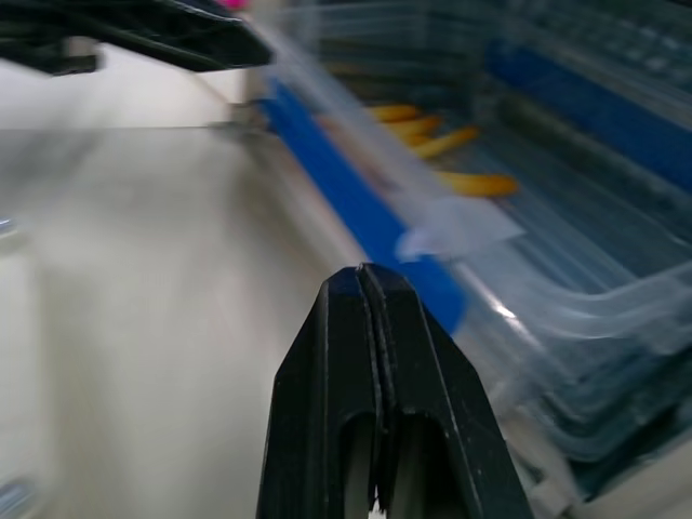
- What's the depth to pixel (448,355) in millimeters? Format: JSON
- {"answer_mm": 66}
- Which has the larger distance to the camera, pixel (69,161) or pixel (112,320)? Format: JSON
- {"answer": "pixel (69,161)"}
- Judge whether pixel (375,279) lies more than 40 mm away from the camera. Format: JSON
- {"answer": true}
- Now find how far pixel (69,161) is from pixel (96,285). Answer in millimeters. Format: JSON
- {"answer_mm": 115}
- Measure the straight-line distance from pixel (375,279) to pixel (74,177). Answer in millimeters. Format: JSON
- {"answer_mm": 245}
